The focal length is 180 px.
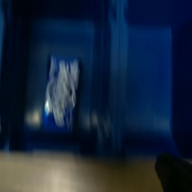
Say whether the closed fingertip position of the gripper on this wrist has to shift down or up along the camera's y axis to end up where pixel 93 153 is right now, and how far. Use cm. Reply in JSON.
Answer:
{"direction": "down", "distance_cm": 2.6}

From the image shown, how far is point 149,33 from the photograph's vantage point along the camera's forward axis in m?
0.23

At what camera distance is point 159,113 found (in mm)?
226

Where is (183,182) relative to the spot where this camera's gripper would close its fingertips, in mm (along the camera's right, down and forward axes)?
(49, 7, -18)

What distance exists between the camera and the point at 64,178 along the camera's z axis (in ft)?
0.67

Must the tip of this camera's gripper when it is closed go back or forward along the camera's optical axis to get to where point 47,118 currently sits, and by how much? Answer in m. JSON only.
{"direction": "forward", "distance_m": 0.082}

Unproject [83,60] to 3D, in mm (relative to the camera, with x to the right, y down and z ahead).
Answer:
(-15, -43, 215)

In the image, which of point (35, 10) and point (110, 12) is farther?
point (35, 10)

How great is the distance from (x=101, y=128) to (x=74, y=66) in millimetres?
74

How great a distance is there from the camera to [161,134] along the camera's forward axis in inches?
8.78

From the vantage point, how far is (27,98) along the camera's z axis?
195 millimetres

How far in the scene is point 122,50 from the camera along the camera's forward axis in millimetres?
144

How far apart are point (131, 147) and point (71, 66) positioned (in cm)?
11.0

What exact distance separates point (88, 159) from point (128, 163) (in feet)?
0.16

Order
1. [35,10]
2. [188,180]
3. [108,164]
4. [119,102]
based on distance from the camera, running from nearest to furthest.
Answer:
[188,180] < [119,102] < [35,10] < [108,164]

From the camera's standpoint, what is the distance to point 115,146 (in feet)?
0.45

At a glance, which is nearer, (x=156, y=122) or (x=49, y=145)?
(x=49, y=145)

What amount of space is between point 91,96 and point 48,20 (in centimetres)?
10.6

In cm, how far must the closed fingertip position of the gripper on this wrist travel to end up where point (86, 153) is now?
8.1

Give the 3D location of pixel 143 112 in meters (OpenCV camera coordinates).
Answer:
(0.058, 0.020, 0.224)

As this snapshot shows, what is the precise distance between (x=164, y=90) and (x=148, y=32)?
7.8cm

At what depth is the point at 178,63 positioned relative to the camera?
0.730 ft

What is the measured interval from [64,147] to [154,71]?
0.15 meters

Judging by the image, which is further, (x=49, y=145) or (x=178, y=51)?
(x=178, y=51)

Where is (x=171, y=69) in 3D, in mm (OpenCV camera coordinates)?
(95, -34, 234)

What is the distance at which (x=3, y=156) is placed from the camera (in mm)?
194

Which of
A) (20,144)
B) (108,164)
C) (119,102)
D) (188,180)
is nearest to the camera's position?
(188,180)
